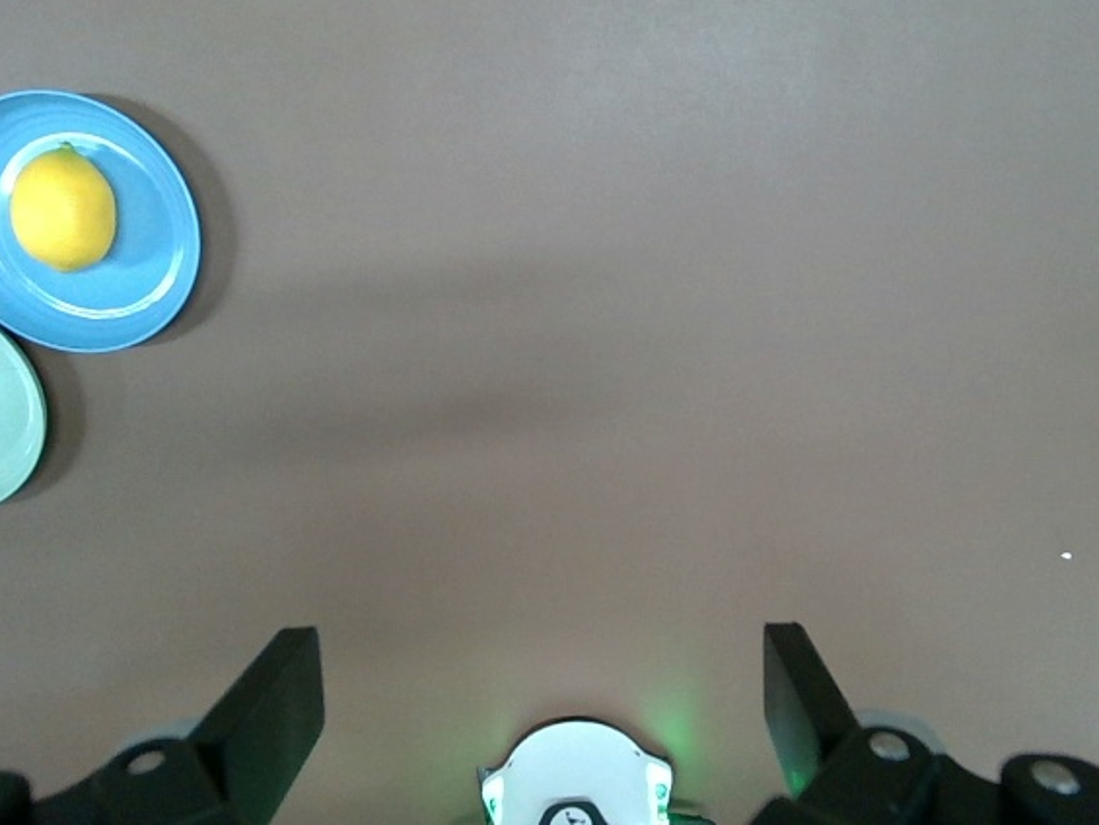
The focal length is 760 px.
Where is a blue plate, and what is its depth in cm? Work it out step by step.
Position in the image: (104, 308)
Edge pixels: (83, 98), (83, 351)
Span in pixels = 351 - 98 = 253 px
Actual span ~ 19.7 cm
Depth = focal length * actual span / span in pixels = 760 * 19.7 / 253 = 59.2 cm
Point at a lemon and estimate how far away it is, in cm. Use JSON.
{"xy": [65, 213], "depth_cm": 53.3}
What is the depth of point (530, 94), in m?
0.57
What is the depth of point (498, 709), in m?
0.73
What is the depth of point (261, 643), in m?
0.70
